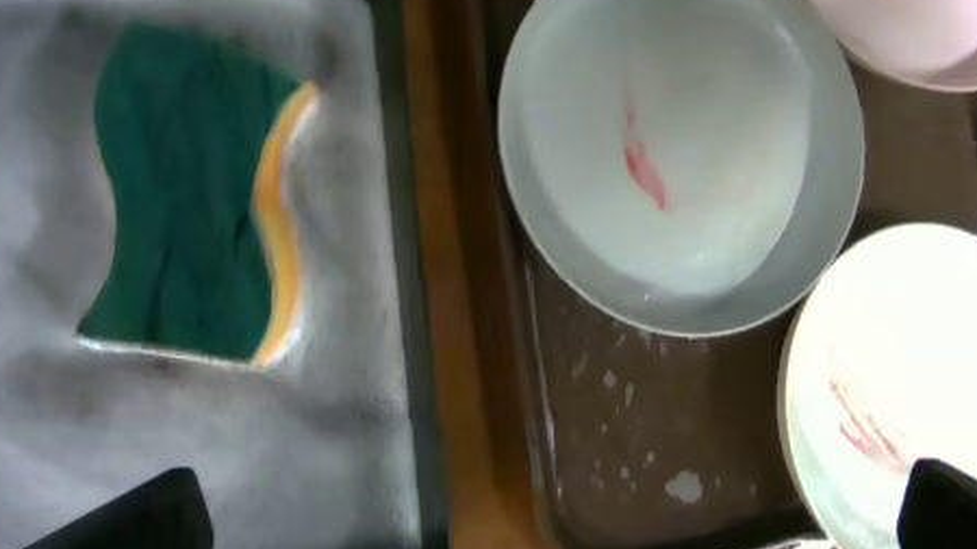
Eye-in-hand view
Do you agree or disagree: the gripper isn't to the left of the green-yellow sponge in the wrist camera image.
agree
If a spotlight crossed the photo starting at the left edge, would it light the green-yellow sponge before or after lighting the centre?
before
